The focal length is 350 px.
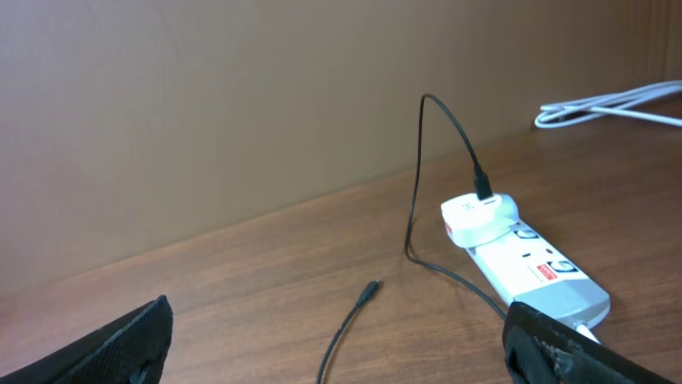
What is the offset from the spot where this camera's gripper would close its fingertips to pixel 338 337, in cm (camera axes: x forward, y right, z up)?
(24.0, 0.1, -10.7)

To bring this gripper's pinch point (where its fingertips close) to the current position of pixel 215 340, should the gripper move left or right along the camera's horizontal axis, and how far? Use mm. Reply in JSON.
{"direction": "left", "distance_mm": 138}

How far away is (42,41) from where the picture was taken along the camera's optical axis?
0.52m

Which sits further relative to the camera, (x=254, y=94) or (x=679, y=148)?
(x=254, y=94)

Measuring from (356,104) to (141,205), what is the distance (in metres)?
0.44

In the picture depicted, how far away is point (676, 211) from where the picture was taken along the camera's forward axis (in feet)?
1.08

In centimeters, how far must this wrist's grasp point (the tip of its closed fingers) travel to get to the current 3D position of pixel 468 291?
27.5

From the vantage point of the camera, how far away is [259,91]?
56.0 centimetres

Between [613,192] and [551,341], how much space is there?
0.41 meters

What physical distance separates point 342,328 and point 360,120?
351 millimetres

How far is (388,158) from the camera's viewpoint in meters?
0.61

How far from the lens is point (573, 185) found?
1.369 ft

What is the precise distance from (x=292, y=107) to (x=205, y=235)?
0.30m

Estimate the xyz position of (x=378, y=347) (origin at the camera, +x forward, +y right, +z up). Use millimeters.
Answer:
(309, 37, -140)

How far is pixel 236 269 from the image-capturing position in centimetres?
51.4

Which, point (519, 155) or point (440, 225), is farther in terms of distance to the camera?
point (519, 155)

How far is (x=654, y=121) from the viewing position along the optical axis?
1.557 feet

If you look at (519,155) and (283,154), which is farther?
(283,154)

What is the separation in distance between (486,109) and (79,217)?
2.532ft

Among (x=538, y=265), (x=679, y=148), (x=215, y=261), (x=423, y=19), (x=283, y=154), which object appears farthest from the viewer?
(x=283, y=154)

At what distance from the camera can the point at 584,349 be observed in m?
0.07

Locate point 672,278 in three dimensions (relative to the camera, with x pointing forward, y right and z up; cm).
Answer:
(27.2, 26.6, -7.0)

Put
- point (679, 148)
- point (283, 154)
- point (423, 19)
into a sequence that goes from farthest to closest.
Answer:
point (283, 154) > point (423, 19) > point (679, 148)

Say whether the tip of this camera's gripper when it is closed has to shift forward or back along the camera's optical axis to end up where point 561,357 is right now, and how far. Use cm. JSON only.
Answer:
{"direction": "back", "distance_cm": 2.4}

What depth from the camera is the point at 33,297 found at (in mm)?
685

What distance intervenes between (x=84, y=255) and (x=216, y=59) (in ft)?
1.61

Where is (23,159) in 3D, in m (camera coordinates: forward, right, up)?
(0.606, -0.556, 0.056)
